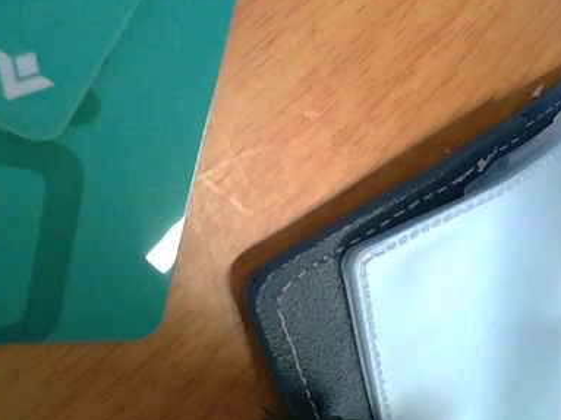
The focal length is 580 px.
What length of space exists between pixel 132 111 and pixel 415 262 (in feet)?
0.160

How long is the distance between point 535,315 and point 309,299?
59 millimetres

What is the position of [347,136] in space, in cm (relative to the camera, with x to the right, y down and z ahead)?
(1.0, -1.1, 8.4)

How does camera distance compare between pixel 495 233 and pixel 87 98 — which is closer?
pixel 87 98

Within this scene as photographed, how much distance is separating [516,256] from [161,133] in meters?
0.071

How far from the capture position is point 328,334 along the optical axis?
0.089 meters

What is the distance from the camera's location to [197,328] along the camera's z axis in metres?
0.080

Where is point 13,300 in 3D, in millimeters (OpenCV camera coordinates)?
(-30, 10, 64)

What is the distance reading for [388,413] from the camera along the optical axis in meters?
0.099

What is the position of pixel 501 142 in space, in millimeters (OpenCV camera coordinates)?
(39, -12, 99)

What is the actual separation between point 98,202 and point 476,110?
0.065m

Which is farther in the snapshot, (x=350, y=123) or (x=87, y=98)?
(x=350, y=123)

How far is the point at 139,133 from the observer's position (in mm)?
67

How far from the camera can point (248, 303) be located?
0.082 meters

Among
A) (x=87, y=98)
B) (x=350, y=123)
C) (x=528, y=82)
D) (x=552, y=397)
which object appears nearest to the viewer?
(x=87, y=98)

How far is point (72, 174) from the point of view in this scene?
64 millimetres

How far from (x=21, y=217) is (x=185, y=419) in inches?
1.55

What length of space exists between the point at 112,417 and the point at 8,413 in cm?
1.3

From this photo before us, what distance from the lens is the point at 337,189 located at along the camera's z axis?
0.283ft

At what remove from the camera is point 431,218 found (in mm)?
89

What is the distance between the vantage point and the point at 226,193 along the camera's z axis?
2.99 inches

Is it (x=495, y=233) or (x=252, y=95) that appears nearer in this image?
(x=252, y=95)

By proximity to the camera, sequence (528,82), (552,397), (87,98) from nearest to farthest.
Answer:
(87,98)
(528,82)
(552,397)
